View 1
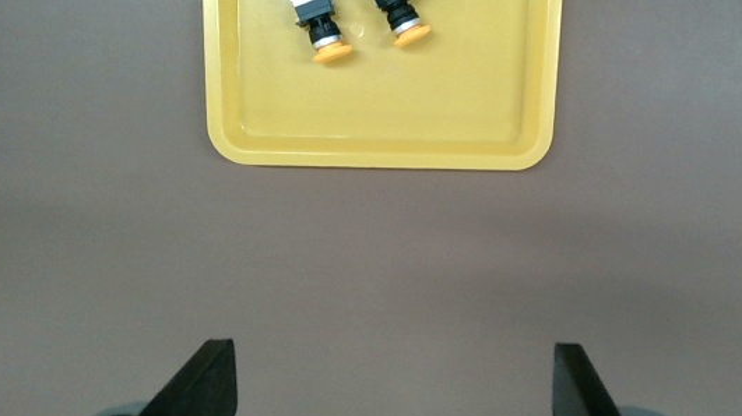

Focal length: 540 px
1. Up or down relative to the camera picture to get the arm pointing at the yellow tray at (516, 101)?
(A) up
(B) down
A
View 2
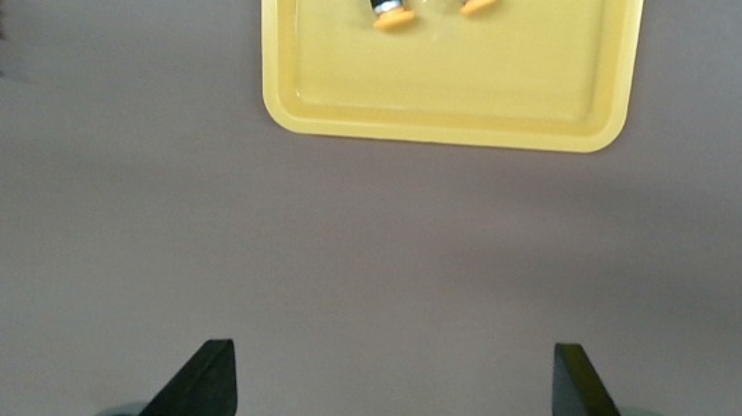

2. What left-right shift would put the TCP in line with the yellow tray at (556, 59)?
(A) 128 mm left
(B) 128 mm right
B
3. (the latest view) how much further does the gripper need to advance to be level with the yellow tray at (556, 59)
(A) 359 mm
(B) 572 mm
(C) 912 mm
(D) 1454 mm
A
